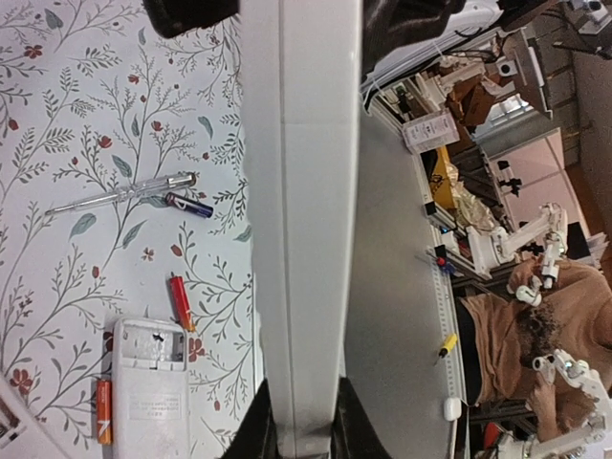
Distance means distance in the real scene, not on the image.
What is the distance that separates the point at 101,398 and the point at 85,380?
0.017 meters

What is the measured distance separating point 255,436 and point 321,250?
0.048 metres

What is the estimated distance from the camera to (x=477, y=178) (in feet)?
10.540

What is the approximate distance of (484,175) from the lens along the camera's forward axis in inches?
123.87

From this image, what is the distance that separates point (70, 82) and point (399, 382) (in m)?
0.525

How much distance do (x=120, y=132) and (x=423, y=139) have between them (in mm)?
696

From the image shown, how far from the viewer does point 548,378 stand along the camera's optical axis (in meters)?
0.648

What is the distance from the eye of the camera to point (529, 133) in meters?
3.245

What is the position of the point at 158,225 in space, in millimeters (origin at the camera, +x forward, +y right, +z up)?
(244, -116, 0)

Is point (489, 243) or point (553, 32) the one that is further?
point (553, 32)

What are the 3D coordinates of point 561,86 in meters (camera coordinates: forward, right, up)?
(3.077, 3.378, 1.814)

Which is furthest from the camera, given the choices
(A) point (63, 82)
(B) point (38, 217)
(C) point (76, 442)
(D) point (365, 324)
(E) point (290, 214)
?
(D) point (365, 324)

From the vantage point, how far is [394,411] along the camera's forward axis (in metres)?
0.386

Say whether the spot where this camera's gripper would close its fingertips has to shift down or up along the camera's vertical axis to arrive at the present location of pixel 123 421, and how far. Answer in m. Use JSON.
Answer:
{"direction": "down", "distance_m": 0.070}

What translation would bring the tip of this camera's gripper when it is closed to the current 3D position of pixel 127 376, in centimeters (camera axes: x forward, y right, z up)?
(7.8, -11.2, -4.4)

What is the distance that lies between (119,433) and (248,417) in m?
0.154

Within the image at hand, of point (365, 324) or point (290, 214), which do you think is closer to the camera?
point (290, 214)

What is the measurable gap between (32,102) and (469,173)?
3801 mm

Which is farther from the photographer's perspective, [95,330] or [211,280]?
[211,280]

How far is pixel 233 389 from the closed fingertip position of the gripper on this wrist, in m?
0.179

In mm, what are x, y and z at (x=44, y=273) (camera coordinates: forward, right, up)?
(165, -169, -31)

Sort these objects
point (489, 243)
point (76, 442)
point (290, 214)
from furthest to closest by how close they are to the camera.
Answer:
1. point (489, 243)
2. point (76, 442)
3. point (290, 214)

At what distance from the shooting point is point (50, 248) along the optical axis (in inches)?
6.81

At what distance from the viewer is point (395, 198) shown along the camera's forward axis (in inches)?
24.06

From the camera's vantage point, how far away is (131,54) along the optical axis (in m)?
0.268

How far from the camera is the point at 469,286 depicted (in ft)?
3.268

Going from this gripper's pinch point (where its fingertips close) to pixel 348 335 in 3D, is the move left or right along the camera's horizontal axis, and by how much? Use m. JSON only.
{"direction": "right", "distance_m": 0.053}
